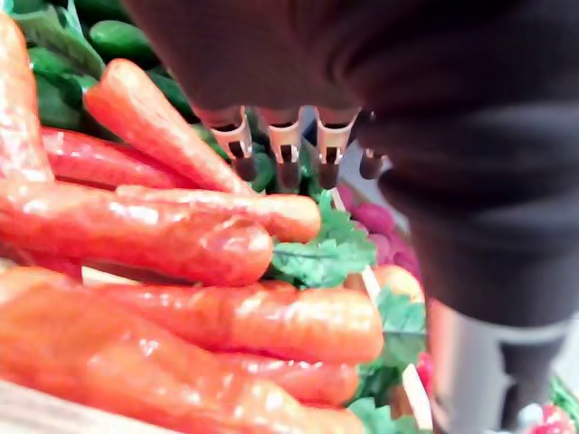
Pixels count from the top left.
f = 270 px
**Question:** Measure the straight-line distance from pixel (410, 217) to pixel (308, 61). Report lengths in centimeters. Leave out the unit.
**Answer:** 4.4

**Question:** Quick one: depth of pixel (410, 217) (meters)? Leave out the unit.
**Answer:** 0.066

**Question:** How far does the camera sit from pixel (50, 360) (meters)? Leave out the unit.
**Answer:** 0.077

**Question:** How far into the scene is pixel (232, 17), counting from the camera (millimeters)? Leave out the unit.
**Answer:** 62

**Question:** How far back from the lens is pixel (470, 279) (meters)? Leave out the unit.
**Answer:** 0.062

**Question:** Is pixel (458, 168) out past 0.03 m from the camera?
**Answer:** Yep

